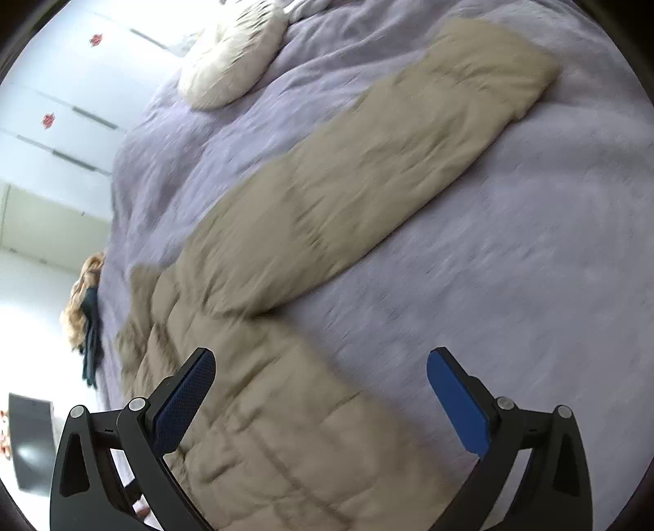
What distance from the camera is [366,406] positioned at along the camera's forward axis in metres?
0.13

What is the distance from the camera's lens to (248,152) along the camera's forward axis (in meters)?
0.34

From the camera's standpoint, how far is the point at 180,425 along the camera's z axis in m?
0.07

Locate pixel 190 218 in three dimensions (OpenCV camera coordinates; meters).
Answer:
(-0.243, -0.112, 0.411)

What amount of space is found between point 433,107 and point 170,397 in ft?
0.84

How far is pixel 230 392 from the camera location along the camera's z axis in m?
0.20

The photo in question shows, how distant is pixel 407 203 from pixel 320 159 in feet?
0.31

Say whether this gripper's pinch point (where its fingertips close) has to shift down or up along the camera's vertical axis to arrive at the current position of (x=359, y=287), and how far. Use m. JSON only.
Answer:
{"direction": "up", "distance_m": 0.030}

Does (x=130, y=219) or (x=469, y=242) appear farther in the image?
(x=130, y=219)

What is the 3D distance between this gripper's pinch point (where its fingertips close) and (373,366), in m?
0.05

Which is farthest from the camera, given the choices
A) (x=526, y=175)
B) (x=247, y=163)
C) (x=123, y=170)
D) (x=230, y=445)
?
(x=123, y=170)

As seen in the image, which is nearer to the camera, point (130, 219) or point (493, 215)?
point (493, 215)

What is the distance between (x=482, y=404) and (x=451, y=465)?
9.2 cm

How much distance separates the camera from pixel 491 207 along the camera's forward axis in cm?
13.8

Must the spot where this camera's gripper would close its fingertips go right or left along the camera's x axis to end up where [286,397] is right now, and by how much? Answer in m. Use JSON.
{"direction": "left", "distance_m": 0.026}

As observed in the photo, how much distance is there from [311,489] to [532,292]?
19.4 cm

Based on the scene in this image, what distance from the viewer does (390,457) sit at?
11.2cm

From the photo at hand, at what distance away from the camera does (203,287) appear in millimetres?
249

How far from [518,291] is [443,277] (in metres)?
0.05

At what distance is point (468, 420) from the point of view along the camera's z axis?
65 millimetres

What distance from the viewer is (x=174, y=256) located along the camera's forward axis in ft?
1.31

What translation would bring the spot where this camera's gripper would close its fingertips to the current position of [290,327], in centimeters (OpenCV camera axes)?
(-2.6, 0.3, 7.3)

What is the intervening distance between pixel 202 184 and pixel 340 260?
1.259ft

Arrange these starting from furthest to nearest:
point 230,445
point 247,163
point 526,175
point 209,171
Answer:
1. point 209,171
2. point 247,163
3. point 230,445
4. point 526,175

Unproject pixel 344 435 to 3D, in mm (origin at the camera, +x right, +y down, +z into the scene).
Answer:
(14, 96, 133)

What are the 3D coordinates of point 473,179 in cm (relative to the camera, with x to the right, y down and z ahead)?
(11.0, -7.2, 14.8)

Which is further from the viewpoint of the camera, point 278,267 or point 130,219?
point 130,219
